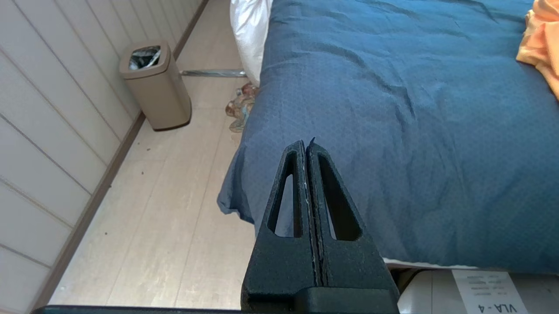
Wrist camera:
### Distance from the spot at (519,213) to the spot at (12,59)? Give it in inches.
46.7 inches

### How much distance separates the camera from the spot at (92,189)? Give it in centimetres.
107.8 centimetres, roughly.

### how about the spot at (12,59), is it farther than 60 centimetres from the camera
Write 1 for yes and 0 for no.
1

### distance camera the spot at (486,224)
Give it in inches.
15.2 inches.

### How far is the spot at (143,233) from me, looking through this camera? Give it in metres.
Looks like 0.997 metres.

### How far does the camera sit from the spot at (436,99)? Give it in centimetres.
Maybe 37.2 centimetres.

